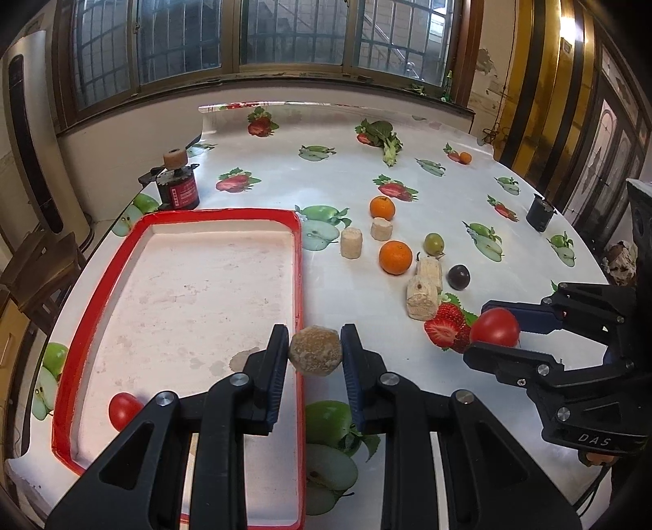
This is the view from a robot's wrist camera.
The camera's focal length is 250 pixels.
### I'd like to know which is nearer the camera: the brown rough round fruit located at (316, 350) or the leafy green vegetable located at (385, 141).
The brown rough round fruit

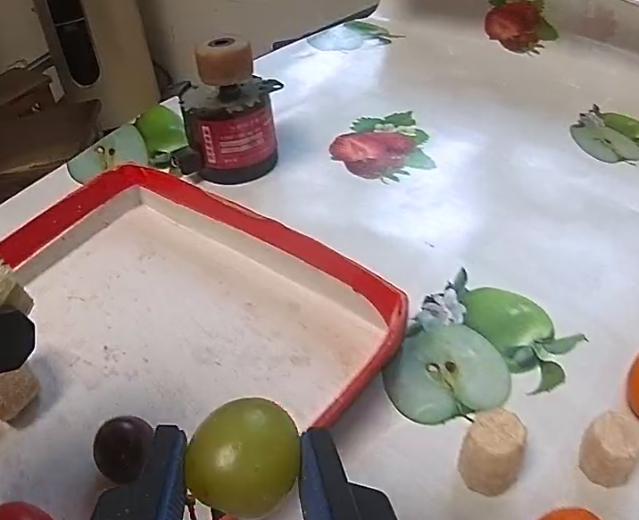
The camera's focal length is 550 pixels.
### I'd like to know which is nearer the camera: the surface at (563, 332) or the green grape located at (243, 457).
The green grape located at (243, 457)

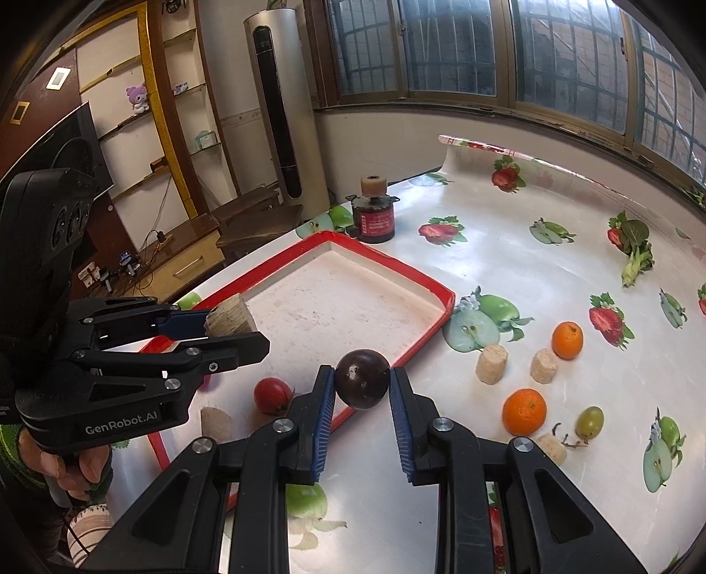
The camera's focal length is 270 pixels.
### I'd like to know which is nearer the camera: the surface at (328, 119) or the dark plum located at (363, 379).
The dark plum located at (363, 379)

